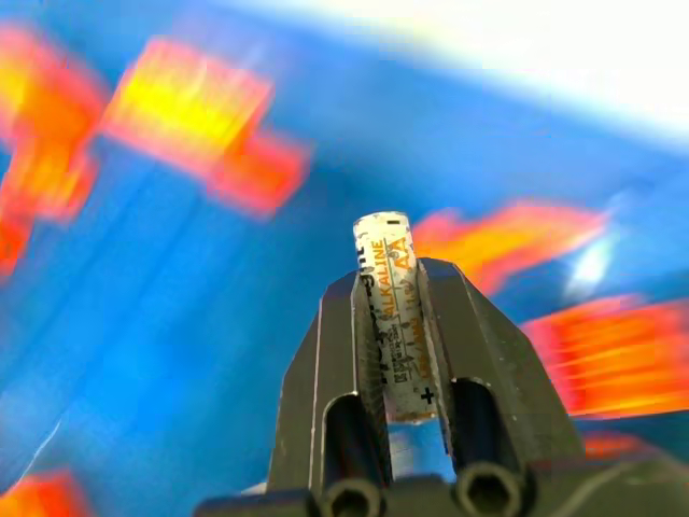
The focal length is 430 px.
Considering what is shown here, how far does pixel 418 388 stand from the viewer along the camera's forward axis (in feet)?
0.285

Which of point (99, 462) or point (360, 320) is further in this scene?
point (99, 462)

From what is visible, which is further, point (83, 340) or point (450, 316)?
point (83, 340)

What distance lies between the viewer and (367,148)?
0.162 m

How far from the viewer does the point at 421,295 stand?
87mm

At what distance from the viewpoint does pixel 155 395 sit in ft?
0.477

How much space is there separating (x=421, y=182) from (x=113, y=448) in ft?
0.462

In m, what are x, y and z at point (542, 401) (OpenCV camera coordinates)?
(0.029, 0.020, 0.060)

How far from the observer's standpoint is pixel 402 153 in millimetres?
160

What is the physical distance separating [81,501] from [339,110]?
0.163m

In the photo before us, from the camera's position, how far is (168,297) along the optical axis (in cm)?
15.5

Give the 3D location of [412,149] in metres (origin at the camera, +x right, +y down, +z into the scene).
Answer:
(0.028, -0.041, 0.160)

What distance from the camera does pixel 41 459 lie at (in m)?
0.140

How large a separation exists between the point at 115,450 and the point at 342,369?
0.116m

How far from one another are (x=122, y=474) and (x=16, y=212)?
10.9 centimetres

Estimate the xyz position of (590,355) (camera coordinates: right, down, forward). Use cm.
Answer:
(7.7, 3.0, 12.8)

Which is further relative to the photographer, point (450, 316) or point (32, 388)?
point (32, 388)

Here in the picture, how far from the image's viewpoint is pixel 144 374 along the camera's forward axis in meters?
0.148

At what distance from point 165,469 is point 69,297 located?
0.072 m

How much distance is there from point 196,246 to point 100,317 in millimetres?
43

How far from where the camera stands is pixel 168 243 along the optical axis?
16.1 cm
